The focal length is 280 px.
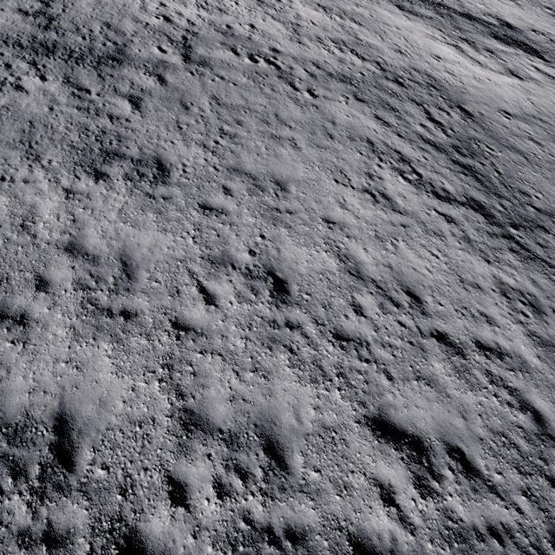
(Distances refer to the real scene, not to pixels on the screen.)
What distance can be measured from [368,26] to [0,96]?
72.9 ft

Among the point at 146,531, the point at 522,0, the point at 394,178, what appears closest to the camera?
the point at 146,531

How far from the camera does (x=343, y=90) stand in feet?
47.3

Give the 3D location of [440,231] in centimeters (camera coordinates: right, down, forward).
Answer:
(587, -164, 1002)

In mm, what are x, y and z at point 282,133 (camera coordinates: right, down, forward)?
(202, -6106, 11734)

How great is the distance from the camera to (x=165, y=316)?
22.9 ft

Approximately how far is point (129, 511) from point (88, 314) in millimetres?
4213

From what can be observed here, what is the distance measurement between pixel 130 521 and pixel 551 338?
37.9 ft

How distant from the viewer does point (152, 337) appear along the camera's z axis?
665 cm

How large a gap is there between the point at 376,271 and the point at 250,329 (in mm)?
4386

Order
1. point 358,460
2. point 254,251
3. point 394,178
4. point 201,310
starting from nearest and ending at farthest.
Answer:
point 358,460
point 201,310
point 254,251
point 394,178

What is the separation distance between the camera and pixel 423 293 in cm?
849

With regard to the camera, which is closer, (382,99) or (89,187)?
(89,187)

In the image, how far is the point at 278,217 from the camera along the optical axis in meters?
9.27

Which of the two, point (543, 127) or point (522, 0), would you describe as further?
point (522, 0)

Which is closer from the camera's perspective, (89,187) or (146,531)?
(146,531)

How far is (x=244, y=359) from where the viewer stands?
669 cm

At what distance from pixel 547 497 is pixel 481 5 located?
40.5 m

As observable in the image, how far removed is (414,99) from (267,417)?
56.9ft

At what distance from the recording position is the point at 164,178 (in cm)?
945

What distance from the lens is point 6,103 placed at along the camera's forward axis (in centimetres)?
1022

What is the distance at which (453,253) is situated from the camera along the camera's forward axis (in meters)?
9.56

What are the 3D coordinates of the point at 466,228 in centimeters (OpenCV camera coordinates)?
(705, -182, 1032)
